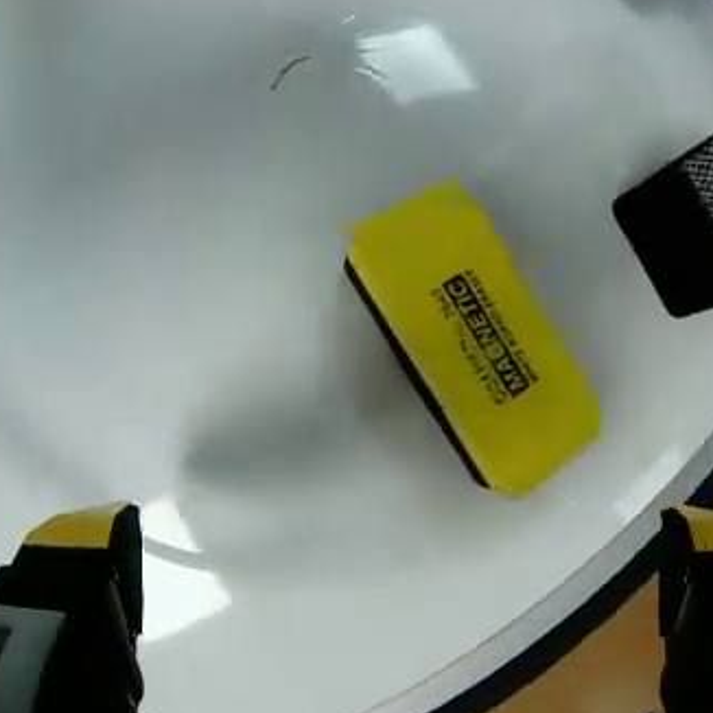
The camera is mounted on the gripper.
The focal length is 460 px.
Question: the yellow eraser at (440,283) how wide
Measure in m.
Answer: 0.052

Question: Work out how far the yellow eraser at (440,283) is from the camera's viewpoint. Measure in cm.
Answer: 15.5

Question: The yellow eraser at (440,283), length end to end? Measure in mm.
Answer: 107

